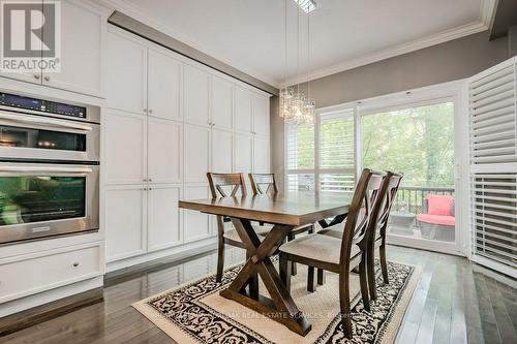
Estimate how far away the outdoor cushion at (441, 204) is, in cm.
329.2
